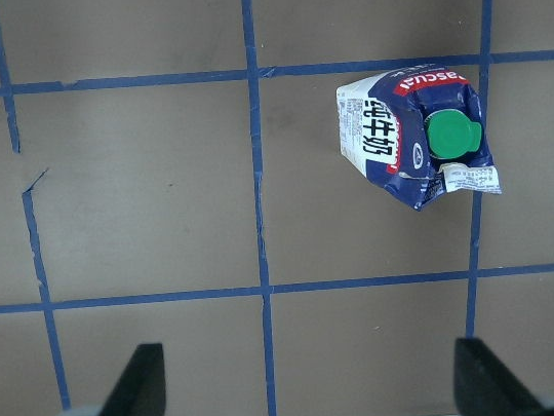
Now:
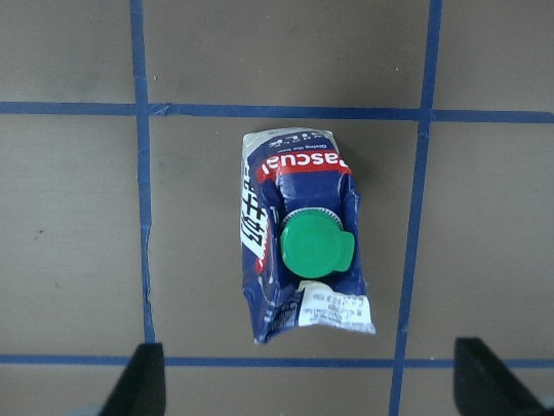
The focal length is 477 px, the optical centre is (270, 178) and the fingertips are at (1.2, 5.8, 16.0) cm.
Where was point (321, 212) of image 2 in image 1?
[453, 111]
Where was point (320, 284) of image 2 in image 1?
[456, 164]
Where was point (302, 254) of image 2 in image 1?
[444, 141]
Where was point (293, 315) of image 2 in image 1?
[441, 187]
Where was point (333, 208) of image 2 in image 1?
[460, 108]
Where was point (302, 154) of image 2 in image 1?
[429, 74]
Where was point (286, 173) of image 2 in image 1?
[422, 87]
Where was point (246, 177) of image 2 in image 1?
[368, 107]
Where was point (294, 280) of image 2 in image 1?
[436, 164]
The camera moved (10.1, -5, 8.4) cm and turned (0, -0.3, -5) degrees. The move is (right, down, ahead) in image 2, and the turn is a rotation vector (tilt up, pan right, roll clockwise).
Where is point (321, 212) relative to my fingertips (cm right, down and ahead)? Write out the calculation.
In image 1: (453, 111)
Lens distortion: small
Corrected for the turn = (453, 111) rotated by (0, 0.3, 5) degrees = (461, 127)
Shift in x = 461 - 321 = 140 px
Pixels from centre = 461 - 270 = 191 px
Depth = (focal length · move right - pixels from centre · move ahead) / shift = (477 · 10.1 - 191 · 8.4) / 140 = (4817.7 - 1604.4) / 140 = 3213.3 / 140 = 23.0 cm
Right of the camera = (x - centre x) · depth / focal length = (321 - 270) · 23.0 / 477 = 2.5 cm
Down from the camera = (y - centre y) · depth / focal length = (212 - 178) · 23.0 / 477 = 1.6 cm
Offset = (right, down, depth) - fingertips = (2.5, 1.6, 23.0) - (1.2, 5.8, 16.0) = (1.3, -4.2, 7.0) cm
Between the fingers? no
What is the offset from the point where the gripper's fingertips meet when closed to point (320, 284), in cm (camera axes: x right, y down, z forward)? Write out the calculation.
In image 1: (456, 164)
Lens distortion: small
Corrected for the turn = (456, 164) rotated by (0, 0.3, 5) degrees = (459, 180)
Shift in x = 459 - 320 = 139 px
Pixels from centre = 459 - 270 = 189 px
Depth = (focal length · move right - pixels from centre · move ahead) / shift = (477 · 10.1 - 189 · 8.4) / 139 = (4817.7 - 1587.6) / 139 = 3230.1 / 139 = 23.2 cm
Right of the camera = (x - centre x) · depth / focal length = (320 - 270) · 23.2 / 477 = 2.4 cm
Down from the camera = (y - centre y) · depth / focal length = (284 - 178) · 23.2 / 477 = 5.2 cm
Offset = (right, down, depth) - fingertips = (2.4, 5.2, 23.2) - (1.2, 5.8, 16.0) = (1.2, -0.6, 7.2) cm
Between the fingers? no
